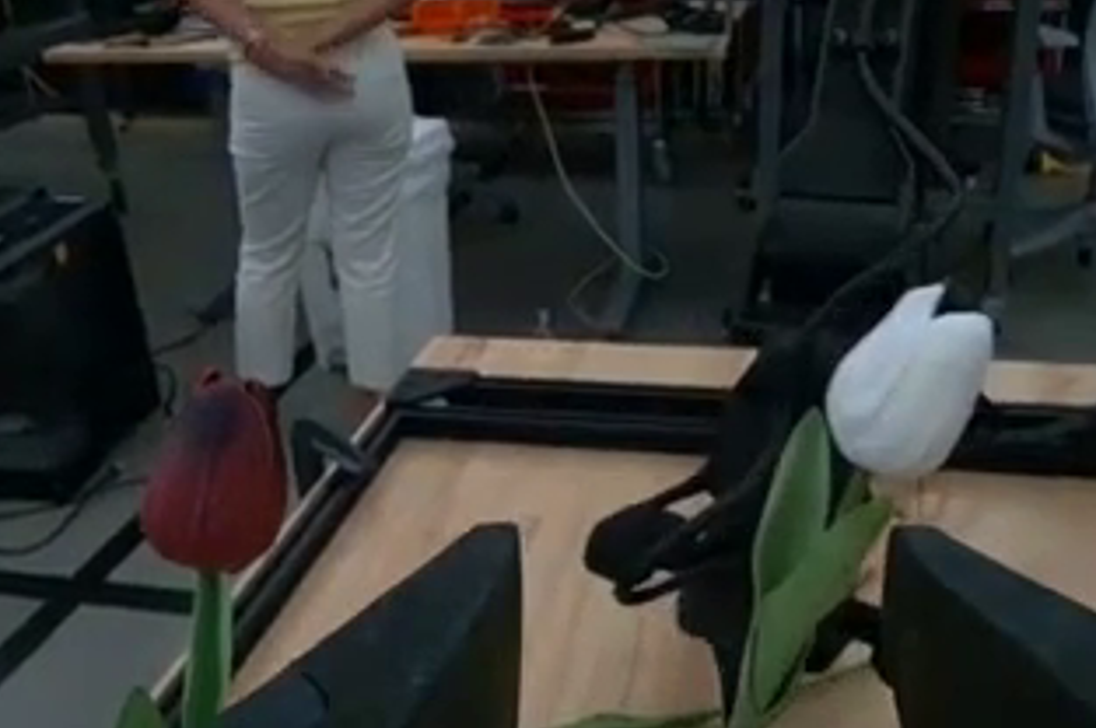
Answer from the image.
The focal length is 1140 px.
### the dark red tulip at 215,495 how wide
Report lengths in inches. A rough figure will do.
about 1 inch

